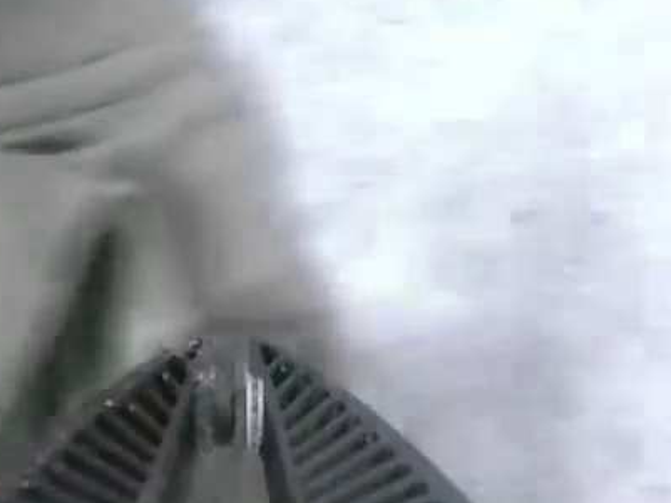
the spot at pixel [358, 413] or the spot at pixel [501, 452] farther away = spot at pixel [501, 452]
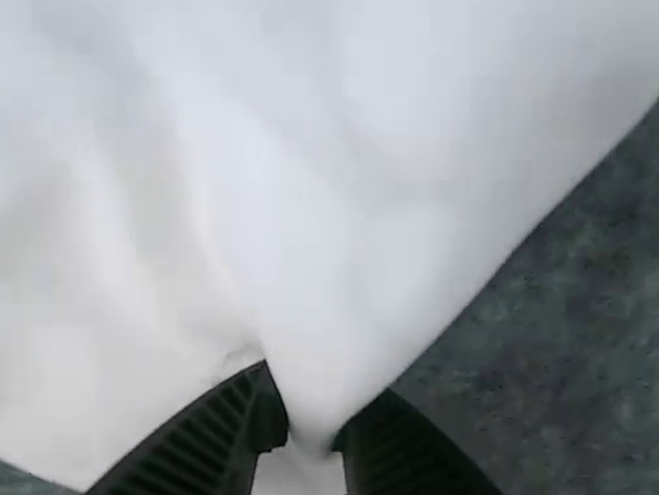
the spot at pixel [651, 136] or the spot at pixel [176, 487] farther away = spot at pixel [651, 136]
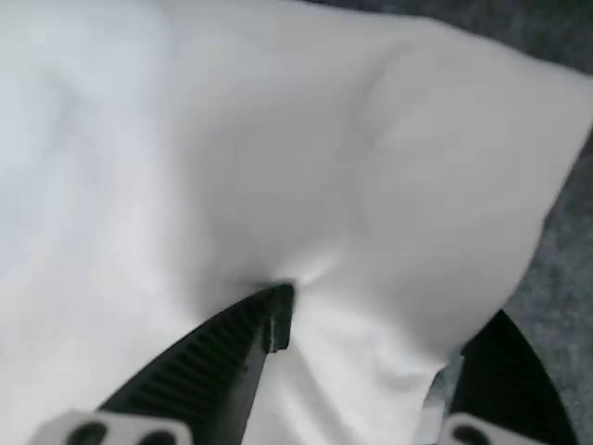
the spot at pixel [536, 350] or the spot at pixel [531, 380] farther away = spot at pixel [536, 350]
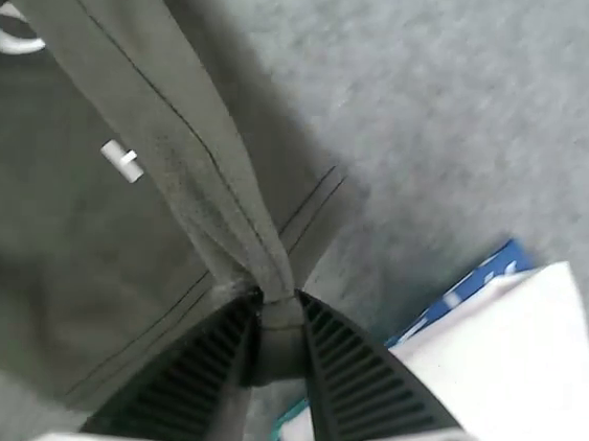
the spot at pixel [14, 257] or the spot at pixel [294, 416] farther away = spot at pixel [294, 416]
